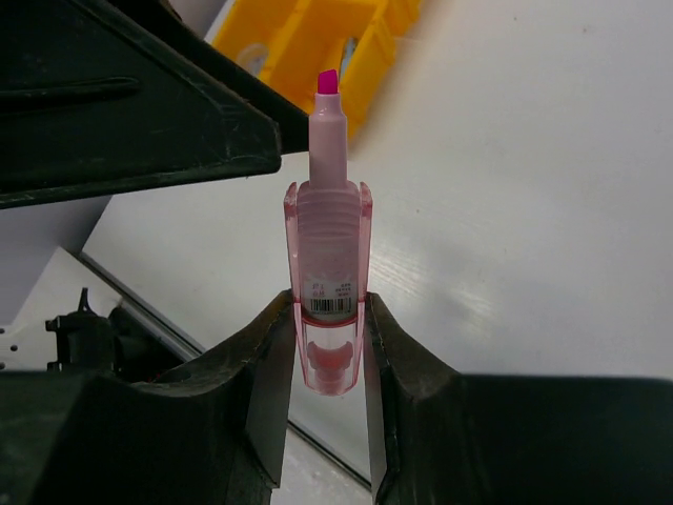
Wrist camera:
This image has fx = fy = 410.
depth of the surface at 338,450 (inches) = 17.6
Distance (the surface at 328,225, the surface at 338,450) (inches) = 15.6
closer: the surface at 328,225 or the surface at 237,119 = surface at 237,119
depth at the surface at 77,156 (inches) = 3.9
